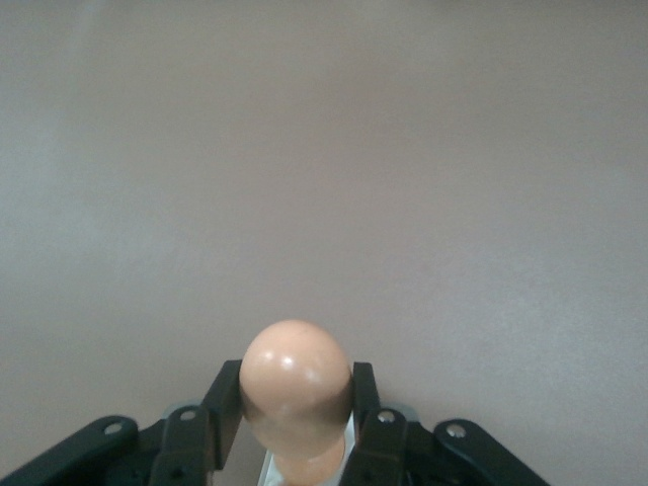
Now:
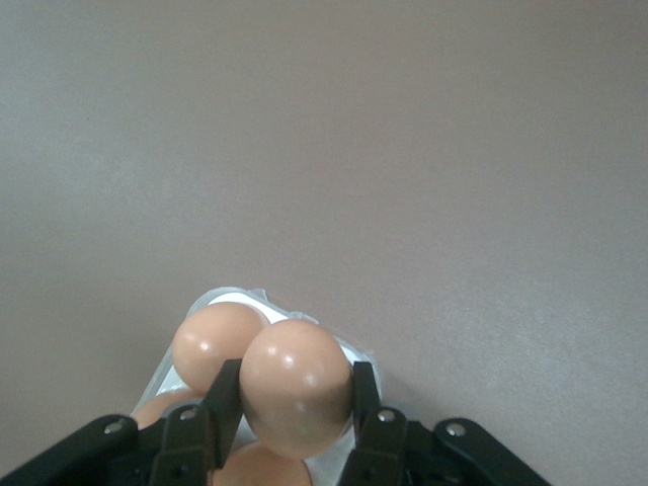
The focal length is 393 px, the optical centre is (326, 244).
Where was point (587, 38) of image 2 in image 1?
[515, 144]
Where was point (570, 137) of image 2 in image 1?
[519, 226]
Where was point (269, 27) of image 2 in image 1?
[265, 165]
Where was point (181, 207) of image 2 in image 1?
[232, 332]
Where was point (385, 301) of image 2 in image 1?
[412, 381]
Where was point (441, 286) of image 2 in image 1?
[451, 361]
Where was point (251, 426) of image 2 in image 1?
moved
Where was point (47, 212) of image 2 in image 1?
[118, 355]
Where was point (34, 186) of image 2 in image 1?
[101, 334]
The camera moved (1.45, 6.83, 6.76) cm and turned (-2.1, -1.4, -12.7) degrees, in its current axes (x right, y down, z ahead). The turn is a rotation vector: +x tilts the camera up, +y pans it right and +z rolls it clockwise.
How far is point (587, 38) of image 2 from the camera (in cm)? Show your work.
In image 1: (515, 144)
Lens distortion: small
Corrected for the turn = (515, 144) rotated by (2.1, 1.4, 12.7) degrees = (548, 173)
Parallax in y = 173 - 38 = 135 px
Pixels from centre = 173 - 244 = -71 px
Depth = (focal length · move down - pixels from centre · move ahead) / parallax = (393 · 6.83 - (-71) · 6.76) / 135 = (2684.19 - (-479.96)) / 135 = 3164.15 / 135 = 23.4 cm
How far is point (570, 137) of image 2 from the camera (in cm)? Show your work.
In image 1: (519, 226)
Lens distortion: small
Corrected for the turn = (519, 226) rotated by (2.1, 1.4, 12.7) degrees = (532, 256)
Parallax in y = 256 - 137 = 119 px
Pixels from centre = 256 - 244 = 12 px
Depth = (focal length · move down - pixels from centre · move ahead) / parallax = (393 · 6.83 - 12 · 6.76) / 119 = (2684.19 - 81.12) / 119 = 2603.07 / 119 = 21.9 cm
